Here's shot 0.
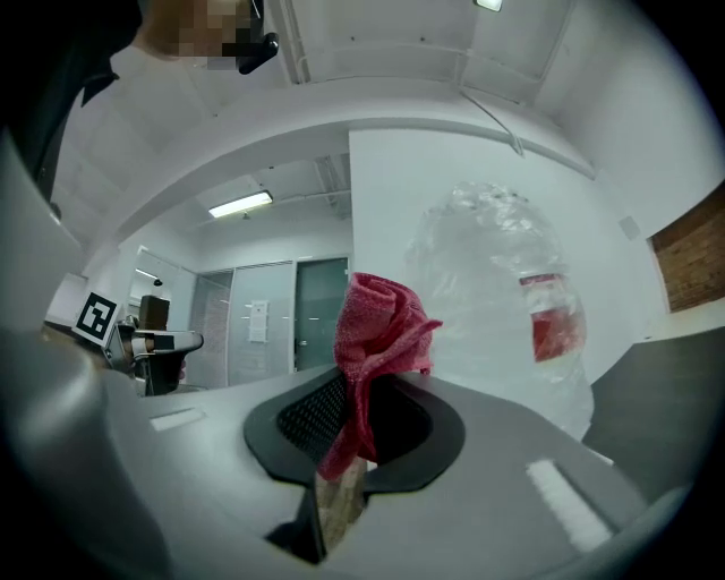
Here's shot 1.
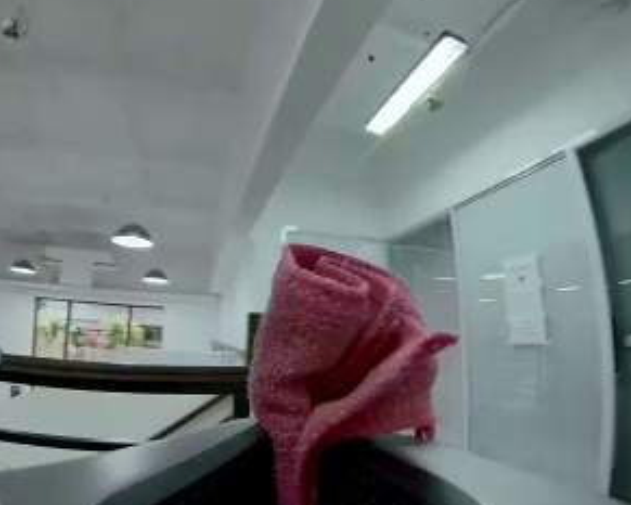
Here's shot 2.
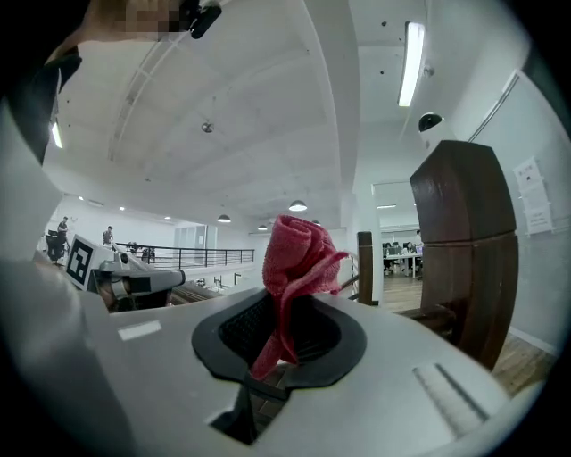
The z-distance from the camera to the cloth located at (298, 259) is 0.3 feet.
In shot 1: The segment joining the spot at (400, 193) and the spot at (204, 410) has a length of 9.2 feet.
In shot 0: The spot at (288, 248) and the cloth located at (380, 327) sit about 9.0 feet from each other.
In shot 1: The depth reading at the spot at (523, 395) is 6.3 feet.
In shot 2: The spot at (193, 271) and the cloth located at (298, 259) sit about 18.7 feet from each other.
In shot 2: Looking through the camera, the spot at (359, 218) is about 6.9 feet away.
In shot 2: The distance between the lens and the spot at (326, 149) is 9.4 feet.
